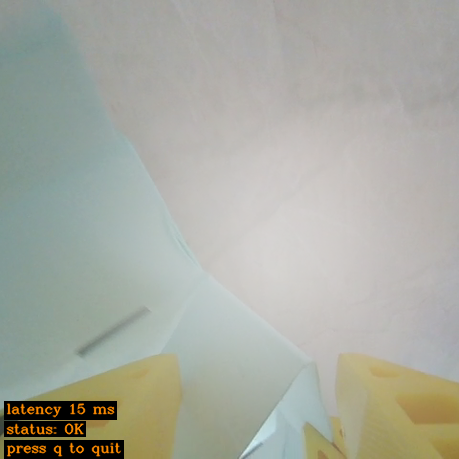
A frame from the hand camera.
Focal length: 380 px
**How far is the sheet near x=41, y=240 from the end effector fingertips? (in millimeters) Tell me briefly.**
Close to 66mm.

